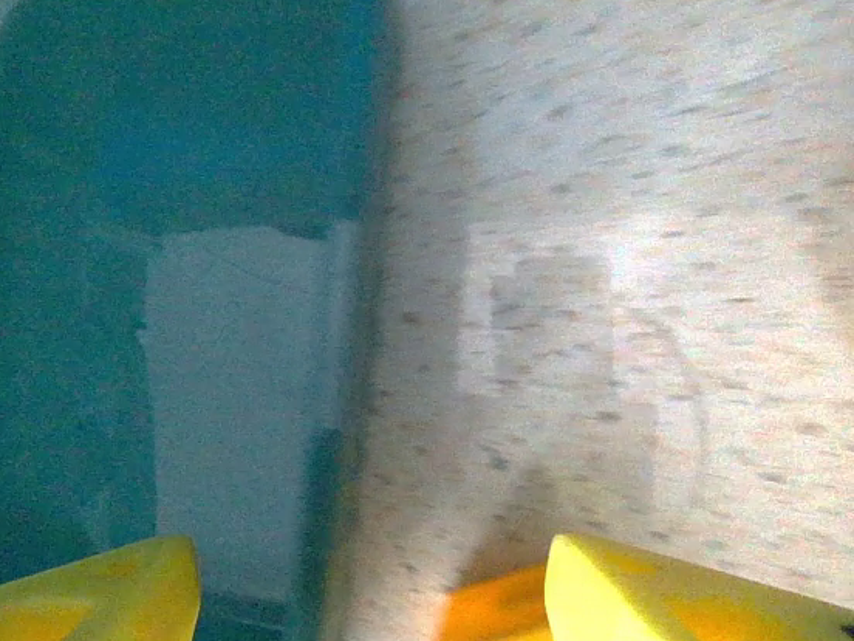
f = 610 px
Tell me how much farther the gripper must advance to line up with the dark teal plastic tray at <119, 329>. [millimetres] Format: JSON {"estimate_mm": 91}
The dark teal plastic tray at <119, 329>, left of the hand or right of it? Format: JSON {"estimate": "left"}
